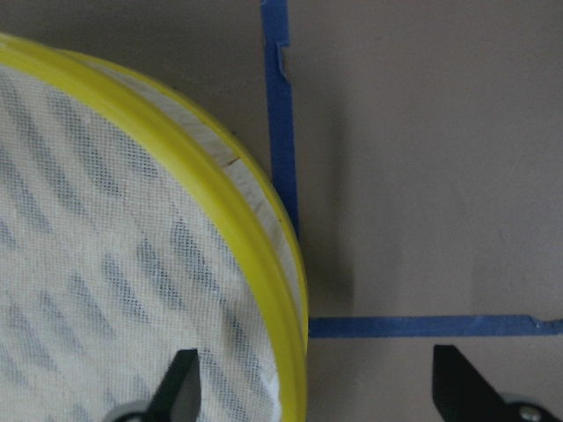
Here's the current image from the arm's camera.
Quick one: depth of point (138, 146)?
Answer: 0.140 meters
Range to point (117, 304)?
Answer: 0.159 meters
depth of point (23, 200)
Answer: 0.151 meters
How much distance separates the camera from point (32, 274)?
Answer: 0.160 meters
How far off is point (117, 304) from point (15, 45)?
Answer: 0.095 meters
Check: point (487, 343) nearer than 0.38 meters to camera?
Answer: Yep
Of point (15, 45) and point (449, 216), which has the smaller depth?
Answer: Point (15, 45)
